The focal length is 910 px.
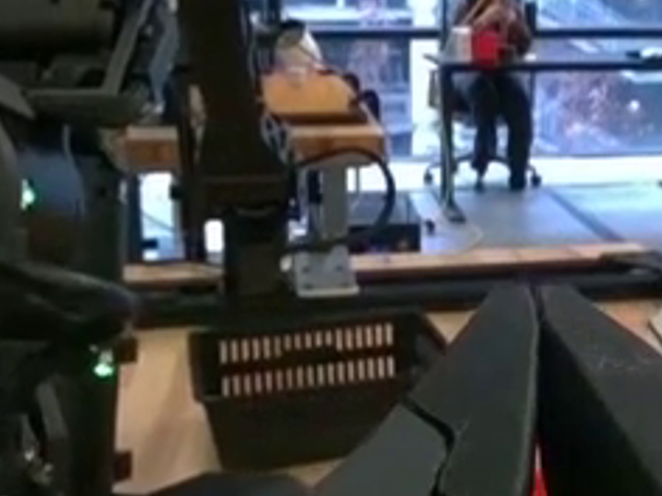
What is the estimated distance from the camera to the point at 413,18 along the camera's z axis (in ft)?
13.690

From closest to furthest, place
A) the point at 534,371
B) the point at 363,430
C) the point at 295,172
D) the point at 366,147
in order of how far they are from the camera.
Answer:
the point at 534,371 < the point at 363,430 < the point at 295,172 < the point at 366,147

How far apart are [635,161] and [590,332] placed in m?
4.431

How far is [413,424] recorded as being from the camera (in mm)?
72

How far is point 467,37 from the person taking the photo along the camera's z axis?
386.1 cm

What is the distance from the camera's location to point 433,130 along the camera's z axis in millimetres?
4270

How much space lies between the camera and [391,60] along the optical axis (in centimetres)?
419.7

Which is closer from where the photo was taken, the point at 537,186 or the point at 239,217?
the point at 239,217

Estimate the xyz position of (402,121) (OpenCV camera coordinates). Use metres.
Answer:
(0.342, -0.590, 4.228)

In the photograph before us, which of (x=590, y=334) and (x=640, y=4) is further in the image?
(x=640, y=4)

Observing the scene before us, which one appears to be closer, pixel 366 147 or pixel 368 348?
pixel 368 348

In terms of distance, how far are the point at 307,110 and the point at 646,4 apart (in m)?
2.881

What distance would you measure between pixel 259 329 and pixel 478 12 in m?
3.508

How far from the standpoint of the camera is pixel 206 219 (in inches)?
29.20

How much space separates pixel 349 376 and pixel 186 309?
0.198 metres

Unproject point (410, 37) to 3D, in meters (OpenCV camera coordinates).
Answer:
(0.377, -0.979, 4.184)

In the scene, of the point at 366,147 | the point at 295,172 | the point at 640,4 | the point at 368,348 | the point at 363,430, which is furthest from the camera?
the point at 640,4

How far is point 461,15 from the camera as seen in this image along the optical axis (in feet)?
12.959

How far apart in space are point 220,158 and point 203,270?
0.183 m

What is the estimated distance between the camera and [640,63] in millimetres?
4000

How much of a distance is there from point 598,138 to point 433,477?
172.38 inches

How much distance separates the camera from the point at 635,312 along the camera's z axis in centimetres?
75.2

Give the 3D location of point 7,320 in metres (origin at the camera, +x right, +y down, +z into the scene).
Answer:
(-0.085, 0.019, 0.259)
